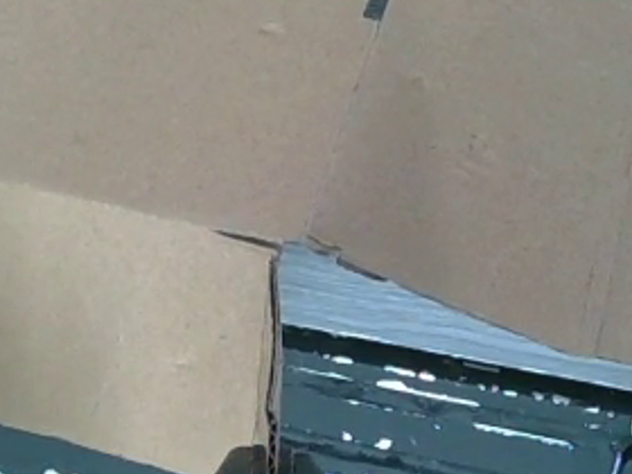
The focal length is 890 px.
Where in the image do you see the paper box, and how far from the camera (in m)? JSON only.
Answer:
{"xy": [21, 32], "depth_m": 0.210}

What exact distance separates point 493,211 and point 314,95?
0.145 feet

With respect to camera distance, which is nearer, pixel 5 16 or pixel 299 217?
pixel 299 217

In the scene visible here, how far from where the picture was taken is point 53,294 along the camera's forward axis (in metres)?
0.194

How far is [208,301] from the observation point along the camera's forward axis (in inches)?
7.21

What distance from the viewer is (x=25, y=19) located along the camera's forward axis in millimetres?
212

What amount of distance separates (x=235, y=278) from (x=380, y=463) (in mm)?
217

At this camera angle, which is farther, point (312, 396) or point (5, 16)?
point (312, 396)

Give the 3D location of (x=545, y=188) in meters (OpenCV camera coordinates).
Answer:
(0.046, -0.009, 0.184)

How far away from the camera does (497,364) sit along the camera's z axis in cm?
34.4

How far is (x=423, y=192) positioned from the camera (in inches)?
7.12

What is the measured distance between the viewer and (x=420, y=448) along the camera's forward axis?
36.4 centimetres

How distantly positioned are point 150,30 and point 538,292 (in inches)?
4.07

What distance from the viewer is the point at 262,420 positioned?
187 mm

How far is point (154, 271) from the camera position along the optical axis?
185mm

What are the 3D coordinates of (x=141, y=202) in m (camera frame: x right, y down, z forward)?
(-0.036, -0.007, 0.183)

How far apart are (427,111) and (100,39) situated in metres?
0.076

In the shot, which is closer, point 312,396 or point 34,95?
point 34,95
